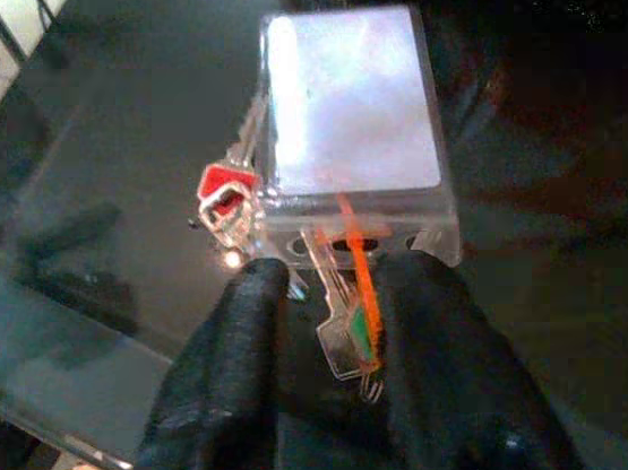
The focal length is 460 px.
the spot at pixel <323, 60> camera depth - 5.3 inches
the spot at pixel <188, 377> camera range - 2.6 inches
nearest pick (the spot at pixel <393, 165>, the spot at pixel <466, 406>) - the spot at pixel <466, 406>
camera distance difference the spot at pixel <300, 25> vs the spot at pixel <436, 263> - 1.9 inches
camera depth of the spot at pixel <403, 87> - 5.1 inches
